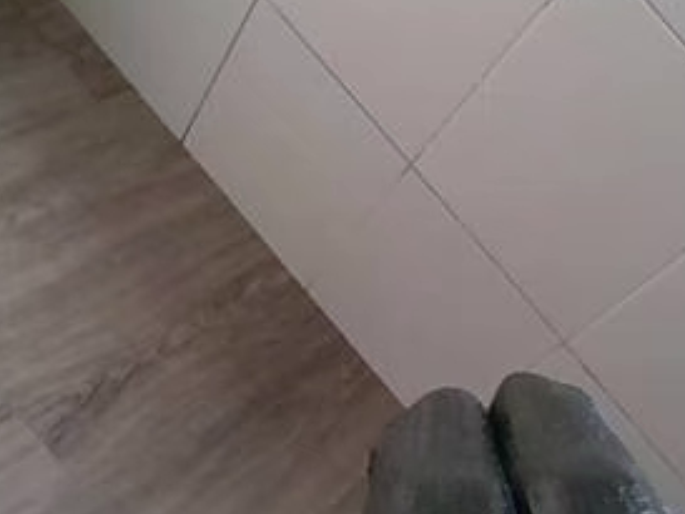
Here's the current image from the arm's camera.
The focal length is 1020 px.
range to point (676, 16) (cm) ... 65.2
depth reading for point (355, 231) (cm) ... 93.4
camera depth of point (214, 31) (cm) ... 93.7
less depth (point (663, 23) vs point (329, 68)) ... point (663, 23)
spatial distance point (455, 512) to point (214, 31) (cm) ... 90.4
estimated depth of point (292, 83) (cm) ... 90.5
